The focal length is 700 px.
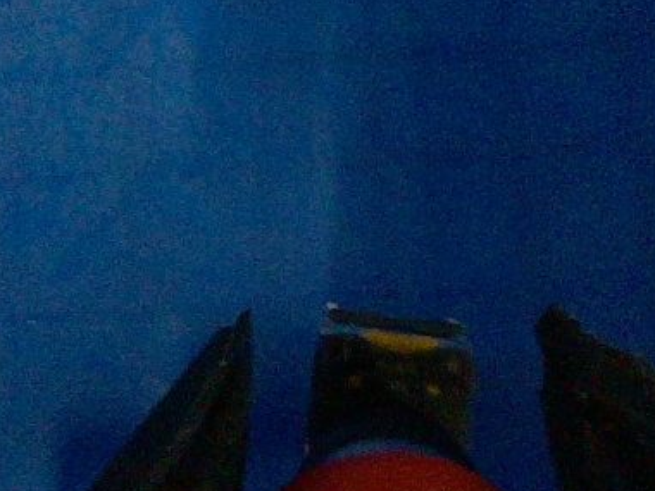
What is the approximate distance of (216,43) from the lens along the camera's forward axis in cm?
17.7

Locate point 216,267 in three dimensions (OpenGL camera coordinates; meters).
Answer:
(-0.027, -0.005, -0.168)

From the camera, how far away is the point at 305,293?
0.551ft

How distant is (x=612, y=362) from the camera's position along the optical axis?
85 millimetres

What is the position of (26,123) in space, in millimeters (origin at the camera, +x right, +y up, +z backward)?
(-77, 31, -176)

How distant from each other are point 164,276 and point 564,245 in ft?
0.31

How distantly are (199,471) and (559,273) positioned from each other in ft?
0.36

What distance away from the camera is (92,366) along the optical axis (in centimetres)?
16.7

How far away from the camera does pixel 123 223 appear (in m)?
0.17

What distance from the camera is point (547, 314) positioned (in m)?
0.11

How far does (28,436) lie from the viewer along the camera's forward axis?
166mm

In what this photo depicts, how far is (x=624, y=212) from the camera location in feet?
0.54

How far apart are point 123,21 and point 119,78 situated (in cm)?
1.6

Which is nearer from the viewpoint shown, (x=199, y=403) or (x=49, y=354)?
(x=199, y=403)

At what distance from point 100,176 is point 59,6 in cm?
4.9

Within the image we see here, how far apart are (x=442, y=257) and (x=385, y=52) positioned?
54 millimetres

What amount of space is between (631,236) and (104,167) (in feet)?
0.42

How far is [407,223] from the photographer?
16.6 cm

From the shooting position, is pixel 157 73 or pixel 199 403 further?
pixel 157 73

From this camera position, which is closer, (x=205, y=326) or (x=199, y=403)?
(x=199, y=403)

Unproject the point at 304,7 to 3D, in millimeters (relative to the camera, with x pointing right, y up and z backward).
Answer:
(-6, 62, -178)
